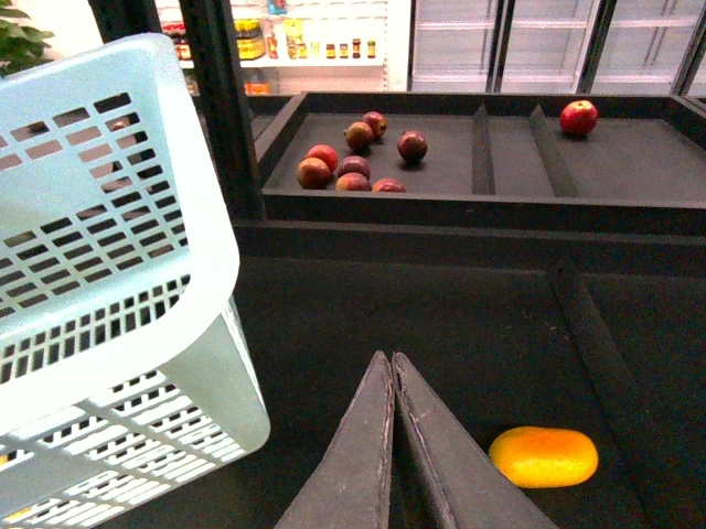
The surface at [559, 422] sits 541 mm from the camera.
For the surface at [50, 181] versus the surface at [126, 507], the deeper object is the surface at [50, 181].
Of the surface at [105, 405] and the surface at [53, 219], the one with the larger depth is the surface at [53, 219].
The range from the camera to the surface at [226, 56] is 695 mm.
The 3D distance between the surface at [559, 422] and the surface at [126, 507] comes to 486 mm.
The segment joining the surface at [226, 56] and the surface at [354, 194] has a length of 337 mm.
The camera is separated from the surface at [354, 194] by 887 mm.
